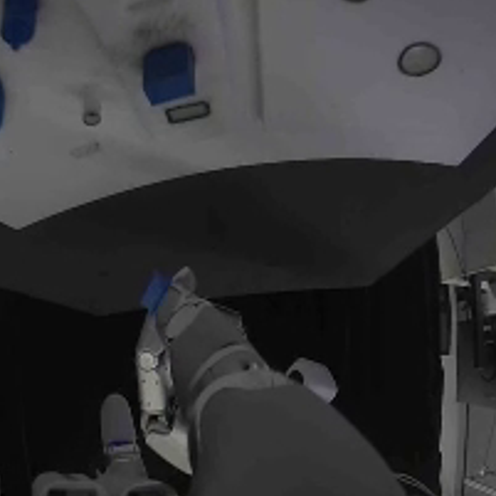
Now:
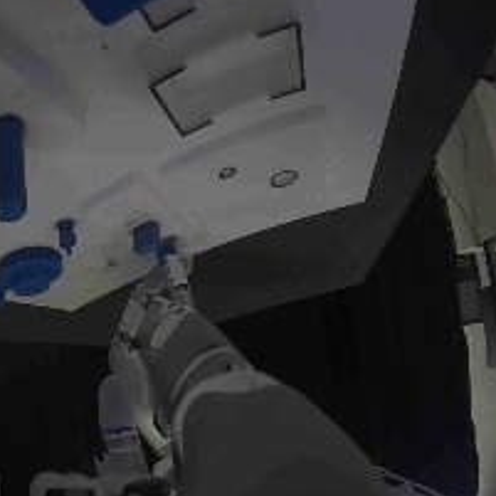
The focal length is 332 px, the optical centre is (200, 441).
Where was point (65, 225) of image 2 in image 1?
[20, 2]
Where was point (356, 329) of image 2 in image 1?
[334, 338]
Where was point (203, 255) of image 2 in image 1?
[227, 177]
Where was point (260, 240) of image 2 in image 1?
[309, 177]
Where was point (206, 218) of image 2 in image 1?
[266, 90]
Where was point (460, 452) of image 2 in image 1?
[425, 482]
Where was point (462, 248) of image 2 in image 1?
[446, 278]
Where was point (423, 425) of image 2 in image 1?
[391, 449]
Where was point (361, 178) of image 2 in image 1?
[484, 126]
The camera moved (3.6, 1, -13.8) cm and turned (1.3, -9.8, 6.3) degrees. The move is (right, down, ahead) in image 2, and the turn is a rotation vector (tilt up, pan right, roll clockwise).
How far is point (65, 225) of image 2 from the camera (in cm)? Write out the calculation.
Match in image 1: (20, 2)
Lens distortion: too large to triangulate
Depth by eye ≈ 21.9 cm
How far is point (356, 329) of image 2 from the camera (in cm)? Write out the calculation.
Match in image 1: (334, 338)
Lens distortion: too large to triangulate
Depth by eye ≈ 123.0 cm
